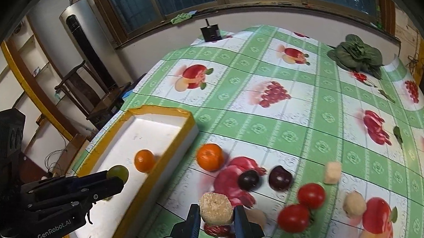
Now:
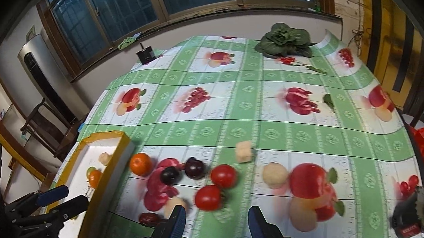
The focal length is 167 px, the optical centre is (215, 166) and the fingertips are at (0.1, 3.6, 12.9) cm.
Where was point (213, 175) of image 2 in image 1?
[302, 192]
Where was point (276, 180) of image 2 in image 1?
[358, 212]
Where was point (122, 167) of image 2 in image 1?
[182, 154]
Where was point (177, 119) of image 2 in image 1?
[254, 112]
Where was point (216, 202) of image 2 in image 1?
[303, 224]
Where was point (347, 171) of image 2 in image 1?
[404, 213]
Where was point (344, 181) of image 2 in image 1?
[400, 223]
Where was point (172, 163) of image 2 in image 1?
[249, 164]
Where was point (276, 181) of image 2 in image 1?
[357, 213]
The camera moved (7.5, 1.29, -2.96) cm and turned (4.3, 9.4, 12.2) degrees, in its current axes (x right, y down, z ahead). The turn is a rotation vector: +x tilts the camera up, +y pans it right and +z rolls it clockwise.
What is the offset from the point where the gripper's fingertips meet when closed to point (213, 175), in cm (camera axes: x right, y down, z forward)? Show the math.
Same point in image 1: (302, 192)
Lens distortion: too large to triangulate
Estimated depth ≈ 19.7 cm
Right of the camera = (x - centre x) × depth / focal length = (213 - 215) × 19.7 / 167 = -0.2 cm
Down from the camera = (y - centre y) × depth / focal length = (175 - 166) × 19.7 / 167 = 1.1 cm
From the fingertips = (right, down, depth) - fingertips = (-0.2, 1.1, 19.7) - (0.1, 3.6, 12.9) = (-0.3, -2.5, 6.8) cm
Between the fingers? no
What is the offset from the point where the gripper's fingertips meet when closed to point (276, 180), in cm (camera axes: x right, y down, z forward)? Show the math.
Same point in image 1: (358, 212)
Lens distortion: too large to triangulate
Estimated depth ≈ 18.4 cm
Right of the camera ≈ 7.0 cm
Down from the camera ≈ 1.6 cm
From the fingertips = (right, down, depth) - fingertips = (7.0, 1.6, 18.4) - (0.1, 3.6, 12.9) = (6.9, -2.0, 5.5) cm
Between the fingers? no
